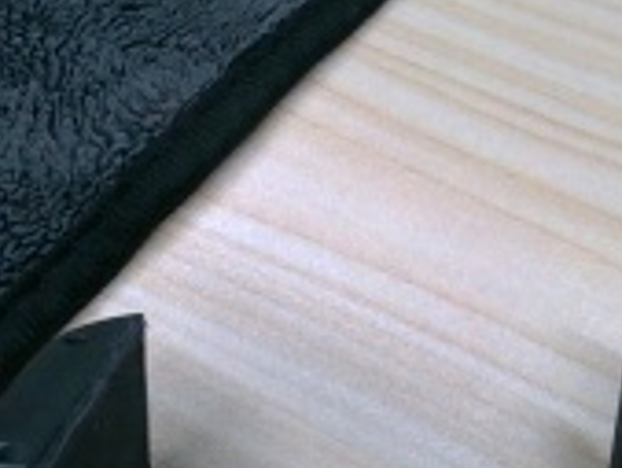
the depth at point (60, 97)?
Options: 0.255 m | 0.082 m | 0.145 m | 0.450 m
0.145 m
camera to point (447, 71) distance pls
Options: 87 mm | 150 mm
150 mm
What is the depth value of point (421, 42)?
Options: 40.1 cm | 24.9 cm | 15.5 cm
15.5 cm
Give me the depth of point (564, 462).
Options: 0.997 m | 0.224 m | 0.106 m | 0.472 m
0.106 m
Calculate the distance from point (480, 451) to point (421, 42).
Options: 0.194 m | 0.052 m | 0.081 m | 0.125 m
0.081 m
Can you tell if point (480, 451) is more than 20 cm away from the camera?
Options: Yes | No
No
